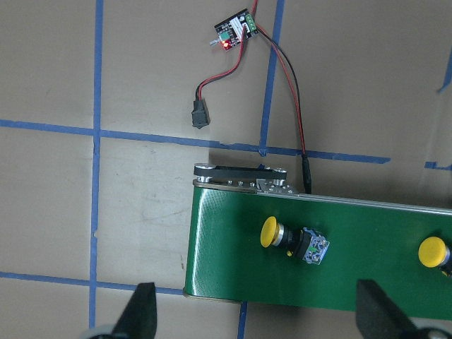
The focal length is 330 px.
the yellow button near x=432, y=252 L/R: right
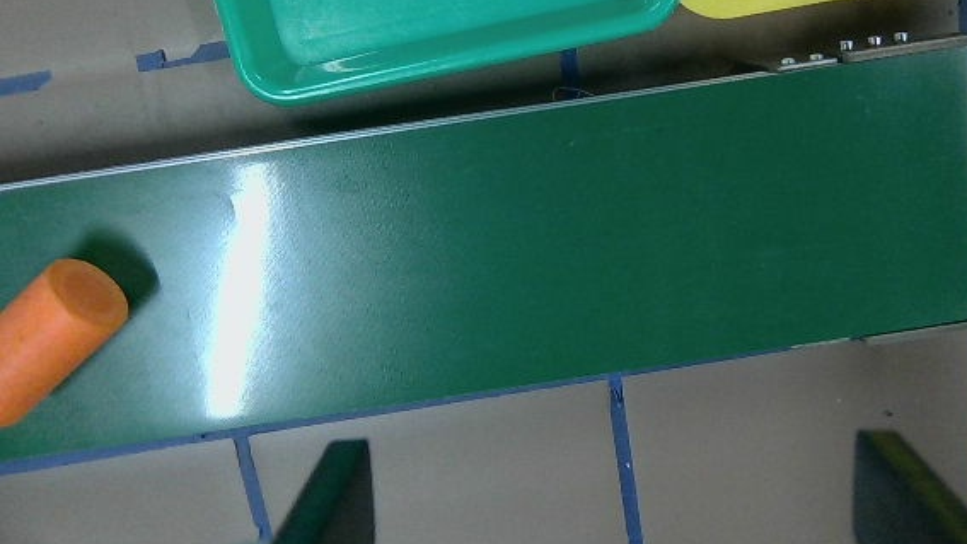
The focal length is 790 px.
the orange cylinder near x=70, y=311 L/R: left
